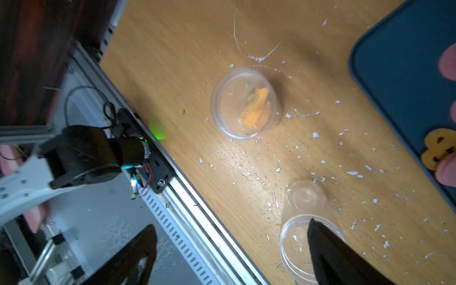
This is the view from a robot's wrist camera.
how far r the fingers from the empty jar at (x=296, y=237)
Roughly 10.0cm
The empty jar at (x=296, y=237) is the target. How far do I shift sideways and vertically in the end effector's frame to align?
6.4cm right; 6.4cm down
